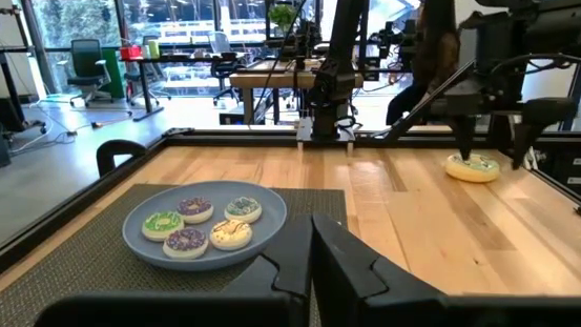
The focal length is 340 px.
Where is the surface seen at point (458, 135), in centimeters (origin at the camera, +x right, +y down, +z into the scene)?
(27.0, -4.5, 55.2)

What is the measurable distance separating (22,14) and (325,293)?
208.95 inches

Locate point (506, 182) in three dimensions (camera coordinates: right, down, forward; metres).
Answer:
(0.362, 0.032, 0.574)

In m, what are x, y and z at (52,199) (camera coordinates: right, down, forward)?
(-1.663, 0.249, 2.307)

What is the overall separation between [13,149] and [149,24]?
1.952 m

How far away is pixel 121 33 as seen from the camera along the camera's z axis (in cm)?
400.0

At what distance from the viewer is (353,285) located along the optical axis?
0.206ft

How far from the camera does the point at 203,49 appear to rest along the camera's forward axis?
3932 millimetres

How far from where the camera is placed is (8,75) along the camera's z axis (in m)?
3.266

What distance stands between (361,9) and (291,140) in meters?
0.295

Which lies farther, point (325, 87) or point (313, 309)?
point (325, 87)

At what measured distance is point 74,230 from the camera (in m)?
0.439

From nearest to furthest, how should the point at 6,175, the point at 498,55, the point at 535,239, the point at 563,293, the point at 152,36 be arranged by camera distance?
the point at 563,293
the point at 535,239
the point at 498,55
the point at 6,175
the point at 152,36

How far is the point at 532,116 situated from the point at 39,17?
527.2 cm

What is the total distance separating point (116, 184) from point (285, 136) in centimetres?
36.5

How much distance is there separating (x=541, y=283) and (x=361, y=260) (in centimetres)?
37.5

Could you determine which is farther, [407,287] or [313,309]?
[313,309]

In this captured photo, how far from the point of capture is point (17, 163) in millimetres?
2965

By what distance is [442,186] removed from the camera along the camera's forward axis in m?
0.559

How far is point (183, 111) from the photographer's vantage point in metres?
4.086

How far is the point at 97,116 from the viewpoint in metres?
4.147

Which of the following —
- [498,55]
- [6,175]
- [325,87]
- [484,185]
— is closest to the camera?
[498,55]
